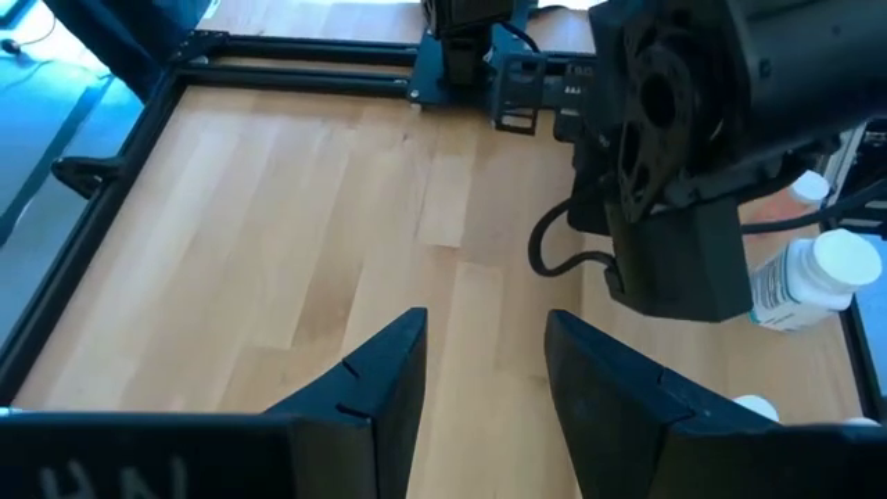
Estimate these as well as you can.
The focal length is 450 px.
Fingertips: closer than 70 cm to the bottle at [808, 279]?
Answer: yep
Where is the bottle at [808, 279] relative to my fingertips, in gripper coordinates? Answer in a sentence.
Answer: In the end effector's own frame, reaching the bottle at [808, 279] takes a move of 23.1 cm right, 6.3 cm down and 17.7 cm forward.
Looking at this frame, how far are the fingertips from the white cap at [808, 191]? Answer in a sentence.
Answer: The straight-line distance between the gripper tips and the white cap at [808, 191] is 35.1 cm.
